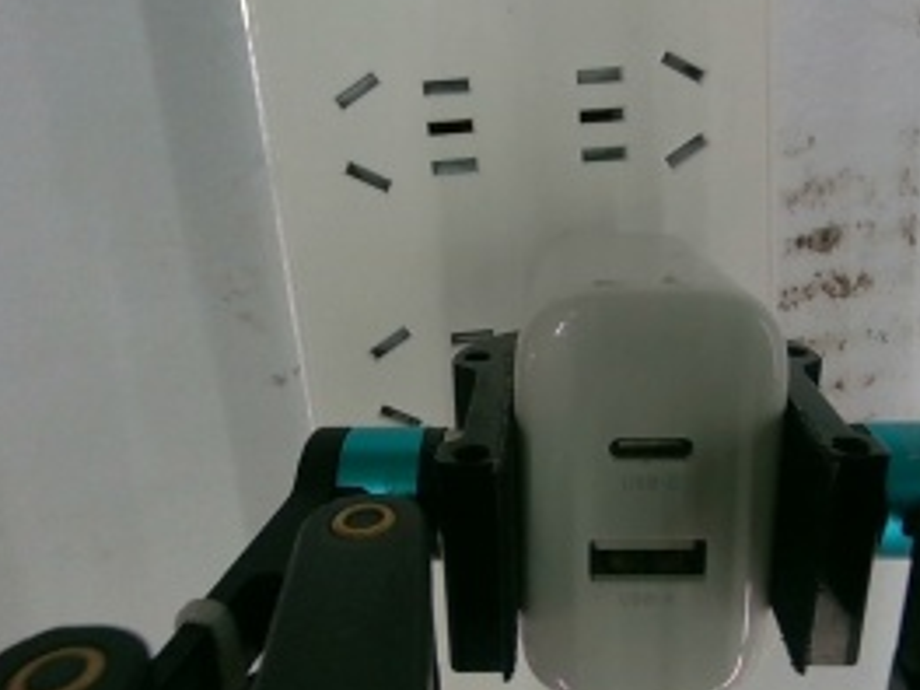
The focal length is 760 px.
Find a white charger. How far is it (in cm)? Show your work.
Location: (648, 387)
Edge pixels: (522, 467), (778, 467)
Size in the image = 778 - 522 = 256 px
Real size ≈ 2.9 cm
Distance = focal length · real size / size in the image = 760 · 2.9 / 256 = 8.6 cm
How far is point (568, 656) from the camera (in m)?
0.09
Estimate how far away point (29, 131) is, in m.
0.14
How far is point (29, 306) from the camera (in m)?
0.15
